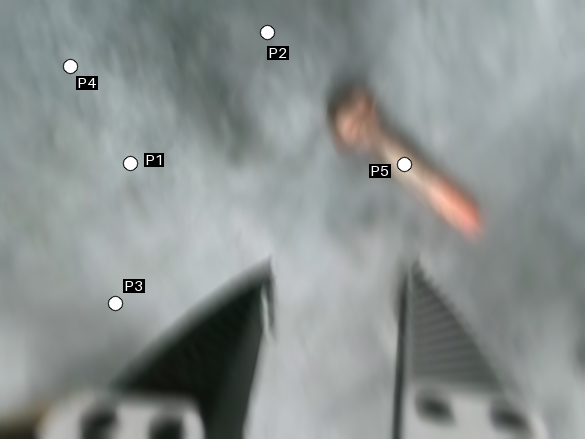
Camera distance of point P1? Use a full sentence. The camera depth at point P1 is 6.0 inches.
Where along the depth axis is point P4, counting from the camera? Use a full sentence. The image puts point P4 at a depth of 5.6 inches.
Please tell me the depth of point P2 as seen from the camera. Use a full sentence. Judging by eye, point P2 is 5.6 inches from the camera.
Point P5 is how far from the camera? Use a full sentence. The range from the camera to point P5 is 6.0 inches.
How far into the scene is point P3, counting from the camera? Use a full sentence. In camera coordinates, point P3 has a depth of 6.7 inches.
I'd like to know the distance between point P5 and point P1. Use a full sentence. Point P5 and point P1 sit about 4.0 inches from each other.
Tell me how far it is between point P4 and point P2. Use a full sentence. Point P2 lies at a distance from point P4 of about 2.7 inches.
